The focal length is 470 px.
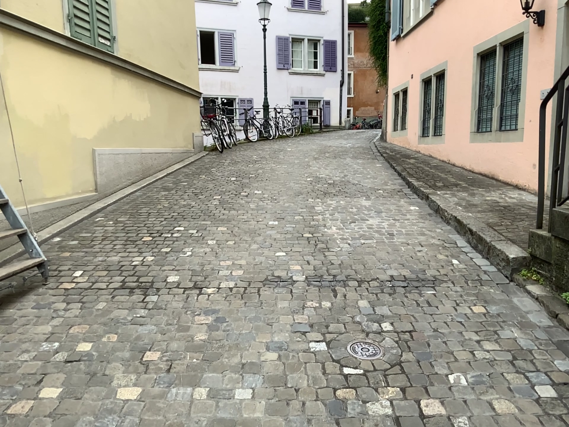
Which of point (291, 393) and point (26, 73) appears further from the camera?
point (26, 73)

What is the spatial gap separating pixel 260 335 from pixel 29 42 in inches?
139

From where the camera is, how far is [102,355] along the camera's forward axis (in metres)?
2.44

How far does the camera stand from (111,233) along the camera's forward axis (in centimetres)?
442

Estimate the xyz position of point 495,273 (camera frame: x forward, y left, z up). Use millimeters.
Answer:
(3473, -1587, -440)

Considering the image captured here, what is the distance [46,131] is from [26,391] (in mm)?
3039

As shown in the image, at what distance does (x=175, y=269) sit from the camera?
3.57m

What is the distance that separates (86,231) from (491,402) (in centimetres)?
372

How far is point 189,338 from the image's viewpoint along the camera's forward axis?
103 inches

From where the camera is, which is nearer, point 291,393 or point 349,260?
point 291,393

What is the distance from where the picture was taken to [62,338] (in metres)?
2.60

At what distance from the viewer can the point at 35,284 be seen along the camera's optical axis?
328 cm

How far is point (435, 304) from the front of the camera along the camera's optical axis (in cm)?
299

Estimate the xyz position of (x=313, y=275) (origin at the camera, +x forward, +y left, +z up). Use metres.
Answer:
(3.47, -0.25, -0.46)

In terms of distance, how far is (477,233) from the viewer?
4016mm

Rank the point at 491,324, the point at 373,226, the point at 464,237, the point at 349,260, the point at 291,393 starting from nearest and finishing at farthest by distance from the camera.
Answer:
the point at 291,393, the point at 491,324, the point at 349,260, the point at 464,237, the point at 373,226

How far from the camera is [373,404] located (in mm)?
2082

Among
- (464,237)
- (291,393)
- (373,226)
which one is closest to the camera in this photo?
(291,393)

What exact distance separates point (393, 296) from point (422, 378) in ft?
2.96

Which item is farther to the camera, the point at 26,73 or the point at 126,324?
the point at 26,73

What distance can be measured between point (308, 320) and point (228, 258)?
1192 mm

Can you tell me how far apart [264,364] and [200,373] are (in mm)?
319

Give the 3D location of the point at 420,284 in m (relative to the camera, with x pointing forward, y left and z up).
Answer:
(3.29, -0.98, -0.49)
